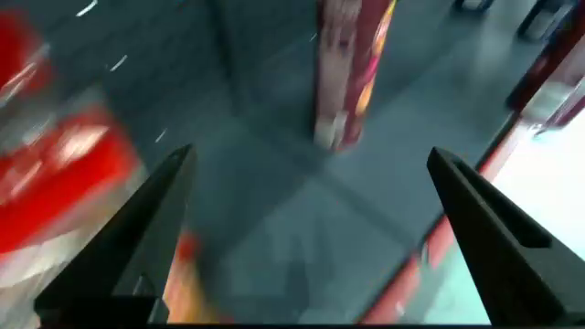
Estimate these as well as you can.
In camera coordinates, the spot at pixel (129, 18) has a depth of 27.1 cm.
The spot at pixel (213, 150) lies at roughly 39.5 cm from the camera.
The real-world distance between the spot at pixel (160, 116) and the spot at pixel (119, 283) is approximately 31.6 cm.
